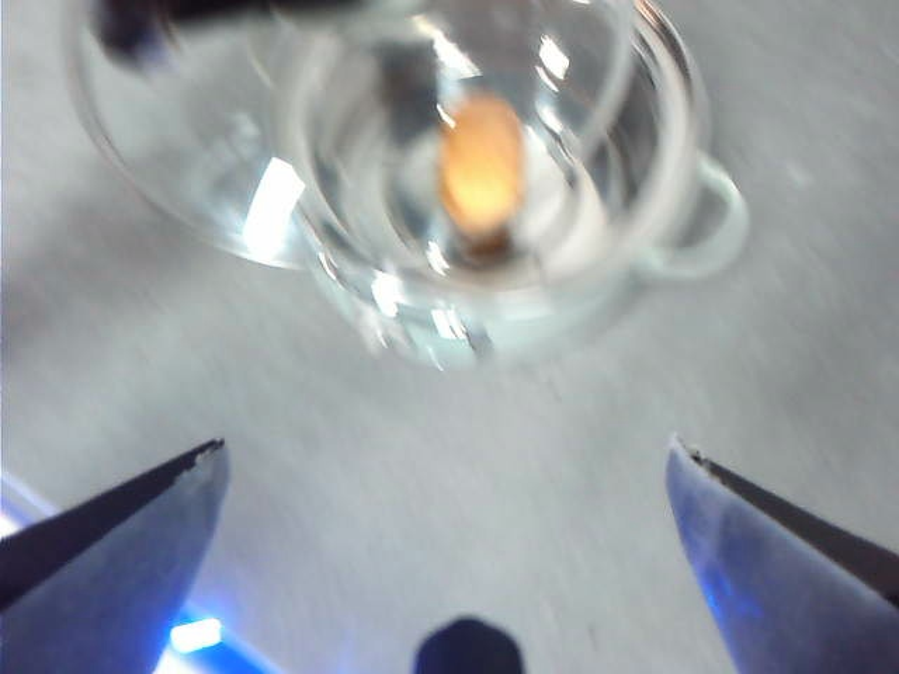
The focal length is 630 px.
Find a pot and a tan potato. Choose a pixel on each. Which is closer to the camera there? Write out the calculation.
Pot: at (688, 239), depth ≈ 47.6 cm
Tan potato: at (481, 164), depth ≈ 38.7 cm
Depths: 38.7 < 47.6
Closer to the camera: tan potato
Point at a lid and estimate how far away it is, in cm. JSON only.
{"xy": [170, 141], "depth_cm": 50.1}
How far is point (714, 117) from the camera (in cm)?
49.8
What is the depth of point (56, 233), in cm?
48.4
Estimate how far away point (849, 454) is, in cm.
43.8
